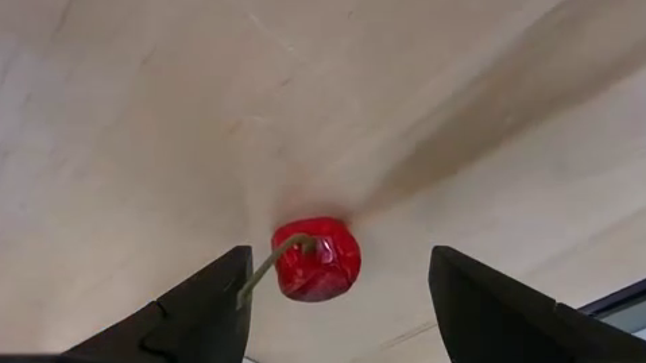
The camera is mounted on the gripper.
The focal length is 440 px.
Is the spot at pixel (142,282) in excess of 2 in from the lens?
yes

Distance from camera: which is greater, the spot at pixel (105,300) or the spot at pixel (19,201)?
spot at pixel (105,300)

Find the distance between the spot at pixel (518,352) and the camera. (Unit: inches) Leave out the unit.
2.8

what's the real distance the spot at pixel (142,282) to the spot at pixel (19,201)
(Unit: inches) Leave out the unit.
1.7

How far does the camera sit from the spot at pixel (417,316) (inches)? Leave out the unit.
6.6

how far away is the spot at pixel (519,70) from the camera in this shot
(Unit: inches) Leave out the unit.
3.5

